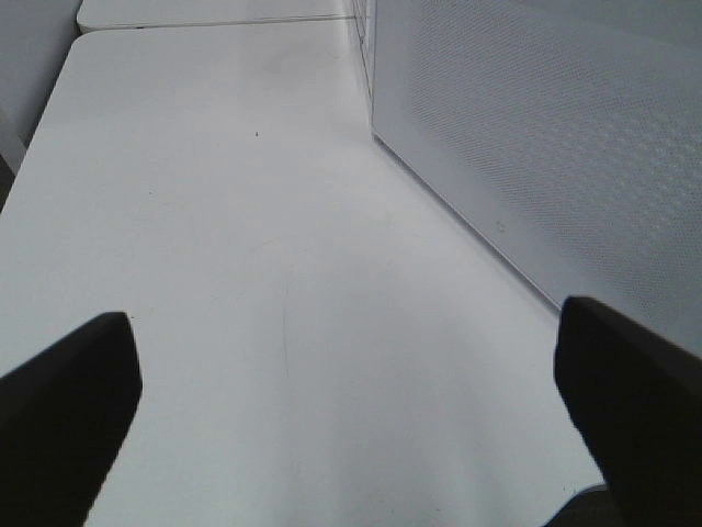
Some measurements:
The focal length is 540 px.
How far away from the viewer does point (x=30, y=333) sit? It's 410 mm away.
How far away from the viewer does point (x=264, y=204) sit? It's 492 mm away.
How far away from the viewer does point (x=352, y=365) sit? It's 392 mm away.
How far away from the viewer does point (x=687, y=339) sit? It's 309 mm away.
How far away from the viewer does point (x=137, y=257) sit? It's 455 mm away.
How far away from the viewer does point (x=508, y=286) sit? It's 435 mm away.
